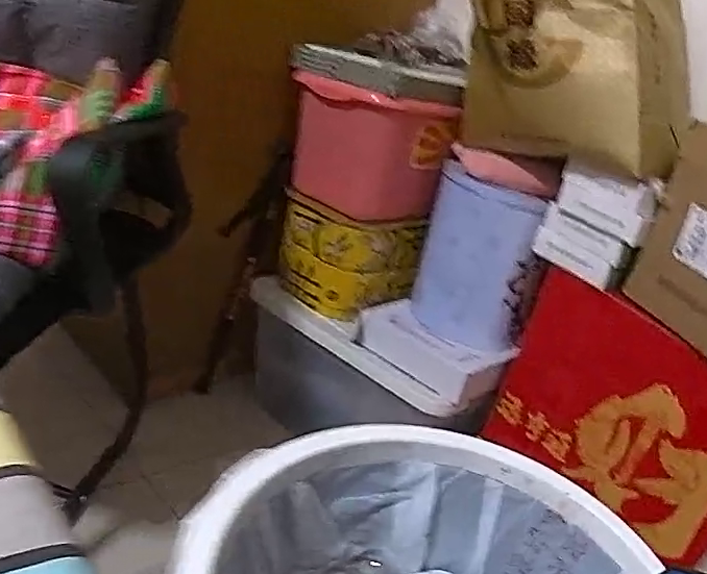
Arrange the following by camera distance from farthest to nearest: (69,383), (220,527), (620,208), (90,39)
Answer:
1. (69,383)
2. (620,208)
3. (90,39)
4. (220,527)

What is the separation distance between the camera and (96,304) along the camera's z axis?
64.8 cm

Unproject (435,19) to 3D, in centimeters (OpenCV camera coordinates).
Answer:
(15.7, -49.6, 108.9)

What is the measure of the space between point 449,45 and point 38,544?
1.027 metres

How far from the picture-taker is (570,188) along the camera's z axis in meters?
0.819

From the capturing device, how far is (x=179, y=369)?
113.0 centimetres

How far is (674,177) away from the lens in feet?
2.466

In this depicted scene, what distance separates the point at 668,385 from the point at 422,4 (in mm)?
778

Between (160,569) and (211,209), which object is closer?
(160,569)

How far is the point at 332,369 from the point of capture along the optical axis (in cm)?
101.1

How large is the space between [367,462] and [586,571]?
133 mm

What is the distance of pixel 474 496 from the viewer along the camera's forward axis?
327 millimetres

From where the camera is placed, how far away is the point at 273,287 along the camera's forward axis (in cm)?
109.9

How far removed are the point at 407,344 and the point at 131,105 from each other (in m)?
0.515

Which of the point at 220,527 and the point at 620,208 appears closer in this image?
the point at 220,527

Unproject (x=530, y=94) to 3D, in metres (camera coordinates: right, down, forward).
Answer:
(0.231, -0.264, 0.797)

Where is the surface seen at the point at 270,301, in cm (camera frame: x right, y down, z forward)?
(-13.8, 2.4, 107.6)

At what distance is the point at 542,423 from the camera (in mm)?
897

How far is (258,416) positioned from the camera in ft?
3.795

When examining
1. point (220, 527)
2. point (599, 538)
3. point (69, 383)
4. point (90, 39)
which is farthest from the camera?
point (69, 383)

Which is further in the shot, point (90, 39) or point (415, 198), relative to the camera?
point (415, 198)

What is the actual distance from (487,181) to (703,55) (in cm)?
40.7

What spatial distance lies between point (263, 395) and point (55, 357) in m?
0.431
